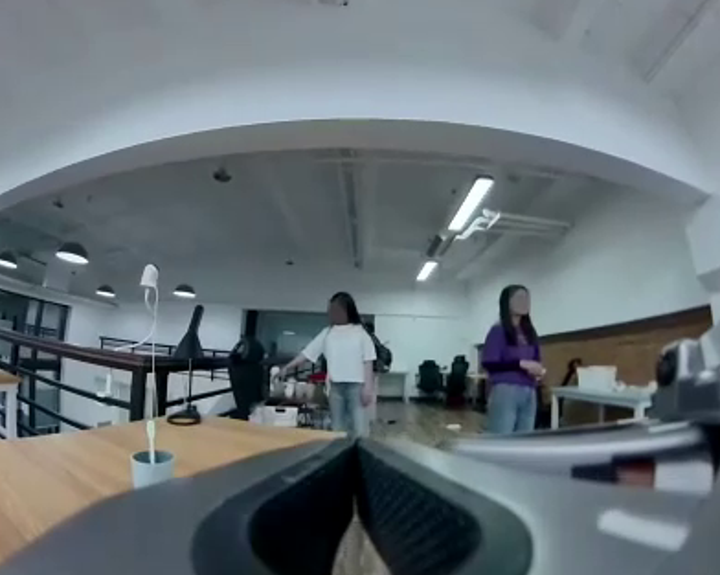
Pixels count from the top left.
Is the camera closer to the point at (x=430, y=338) than to the point at (x=585, y=226)? Write 1 for yes and 0 for no.
=> 0
Is the camera closer to the point at (x=324, y=399) than to the point at (x=125, y=296)? Write 1 for yes and 0 for no.
=> 1
Is the camera closer to the point at (x=412, y=179) than to the point at (x=434, y=326)? Write 1 for yes and 0 for no.
=> 1
